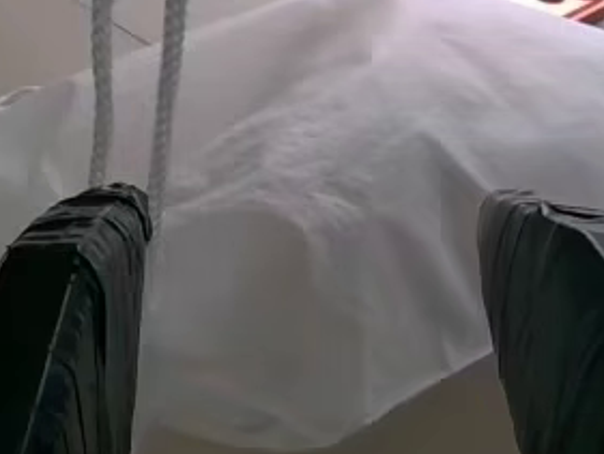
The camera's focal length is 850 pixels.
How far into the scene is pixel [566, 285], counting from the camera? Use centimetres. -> 8.0
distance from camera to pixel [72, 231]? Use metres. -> 0.077
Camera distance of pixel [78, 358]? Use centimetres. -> 6.5
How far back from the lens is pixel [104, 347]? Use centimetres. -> 7.3
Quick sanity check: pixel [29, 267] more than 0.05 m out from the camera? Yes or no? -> Yes.
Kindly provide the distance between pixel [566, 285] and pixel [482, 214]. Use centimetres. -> 2.8
